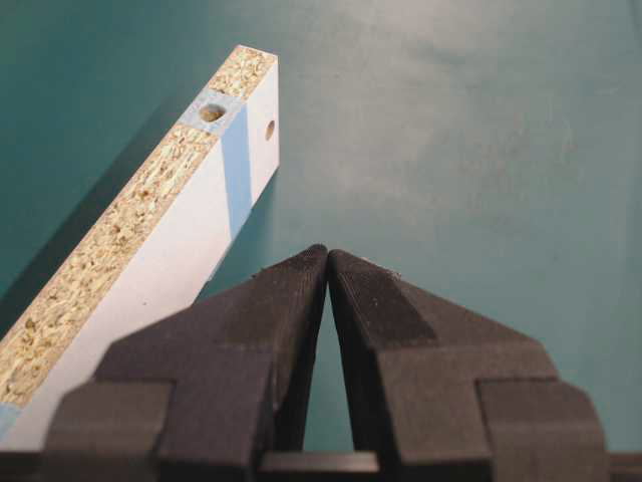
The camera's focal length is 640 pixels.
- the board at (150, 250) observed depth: 7 inches
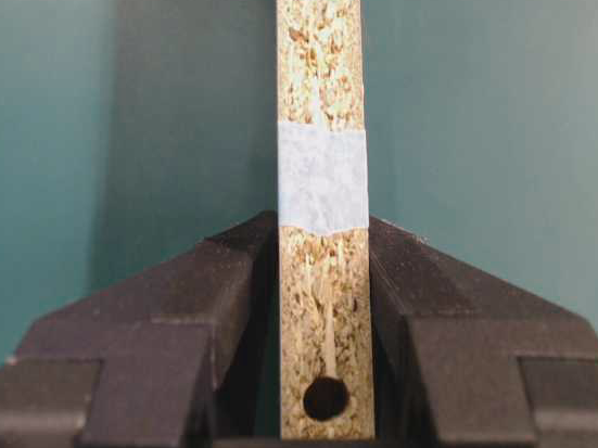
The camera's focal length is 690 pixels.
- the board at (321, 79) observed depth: 5 inches
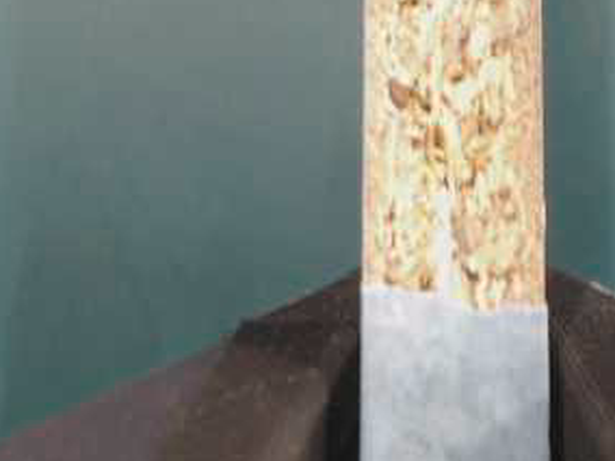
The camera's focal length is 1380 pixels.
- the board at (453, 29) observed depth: 5 inches
